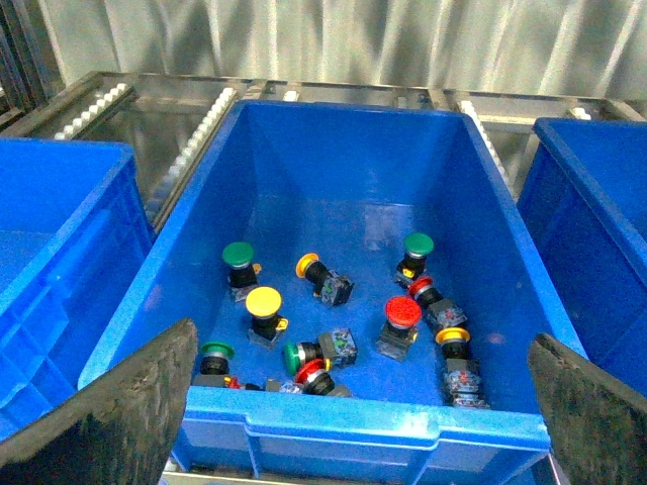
In this picture, how far from the camera is the surface at (318, 378)? I need it in m. Use a full sentence. The distance between the camera and the surface at (318, 378) comes out to 0.422 m.
closer one? the surface at (91, 362) / the surface at (375, 296)
Answer in a sentence. Between the surface at (375, 296) and the surface at (91, 362), the nearer to the camera turns out to be the surface at (91, 362).
Tell me how far into the scene the surface at (518, 276) sits, measured from the camera. I need it in m. Answer in a sentence. The range from the camera to the surface at (518, 276) is 0.374 m.
